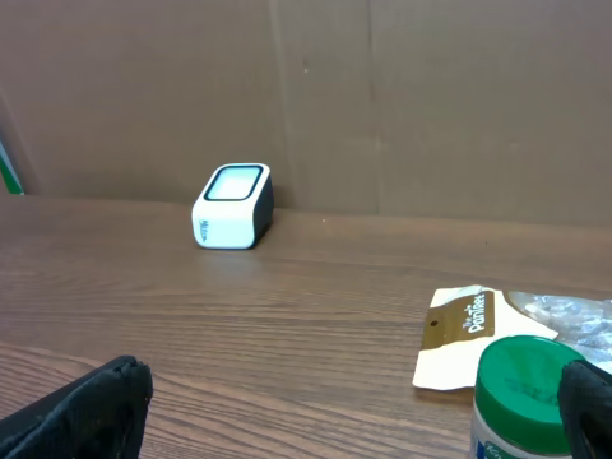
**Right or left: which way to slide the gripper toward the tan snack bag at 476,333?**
Right, I think.

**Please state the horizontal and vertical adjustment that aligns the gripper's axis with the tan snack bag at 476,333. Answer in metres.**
Go 0.091m right and 0.146m down.

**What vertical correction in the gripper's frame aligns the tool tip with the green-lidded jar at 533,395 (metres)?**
It's 0.097m down.

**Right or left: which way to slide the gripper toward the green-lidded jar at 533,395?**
Right, I think.

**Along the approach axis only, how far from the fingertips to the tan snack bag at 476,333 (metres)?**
Estimated 0.199m.

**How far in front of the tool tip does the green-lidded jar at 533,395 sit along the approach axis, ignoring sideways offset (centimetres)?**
Still 8.7cm.

